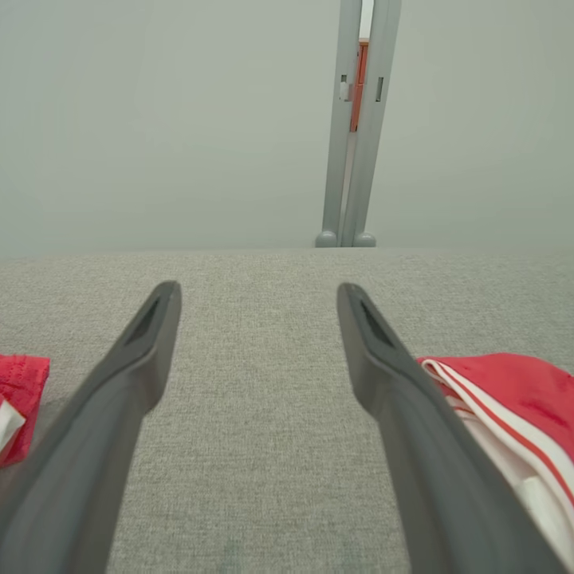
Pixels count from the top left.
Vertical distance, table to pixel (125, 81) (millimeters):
131
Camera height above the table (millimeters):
179
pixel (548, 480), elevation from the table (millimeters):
43
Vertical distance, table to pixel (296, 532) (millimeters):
0
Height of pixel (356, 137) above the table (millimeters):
40
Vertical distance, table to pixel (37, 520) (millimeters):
122
